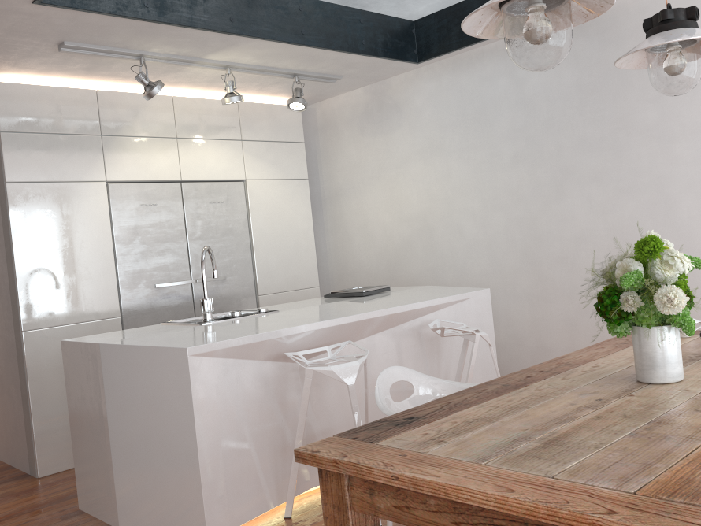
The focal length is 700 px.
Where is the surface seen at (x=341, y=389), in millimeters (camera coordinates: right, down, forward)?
(-46, 649, 3594)

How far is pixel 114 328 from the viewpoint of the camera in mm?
4687

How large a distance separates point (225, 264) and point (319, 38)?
1.85 m

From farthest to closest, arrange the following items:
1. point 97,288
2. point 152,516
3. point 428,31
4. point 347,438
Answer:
point 428,31, point 97,288, point 152,516, point 347,438

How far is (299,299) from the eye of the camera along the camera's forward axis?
577 centimetres

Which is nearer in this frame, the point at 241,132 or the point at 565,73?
the point at 565,73

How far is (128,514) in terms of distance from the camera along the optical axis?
314 centimetres

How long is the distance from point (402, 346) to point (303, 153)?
100 inches

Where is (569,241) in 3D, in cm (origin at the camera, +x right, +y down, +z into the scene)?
(141, -14, 447)

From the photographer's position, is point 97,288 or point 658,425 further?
point 97,288

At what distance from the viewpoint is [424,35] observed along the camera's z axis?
5.00 meters

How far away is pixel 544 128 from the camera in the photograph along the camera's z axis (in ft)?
14.8

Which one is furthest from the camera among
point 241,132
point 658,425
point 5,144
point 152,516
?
point 241,132

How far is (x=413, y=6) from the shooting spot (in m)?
4.75

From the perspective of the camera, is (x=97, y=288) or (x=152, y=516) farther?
(x=97, y=288)

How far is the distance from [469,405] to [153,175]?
140 inches

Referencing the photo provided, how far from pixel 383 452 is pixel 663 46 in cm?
159

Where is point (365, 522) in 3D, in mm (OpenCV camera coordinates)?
(36, 631, 1703)

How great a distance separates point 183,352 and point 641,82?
3.00 metres

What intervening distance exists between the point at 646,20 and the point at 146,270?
3613 mm

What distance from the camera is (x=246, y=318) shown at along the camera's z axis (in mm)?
3666

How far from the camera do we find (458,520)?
1437 millimetres

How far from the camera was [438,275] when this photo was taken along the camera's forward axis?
17.4 ft
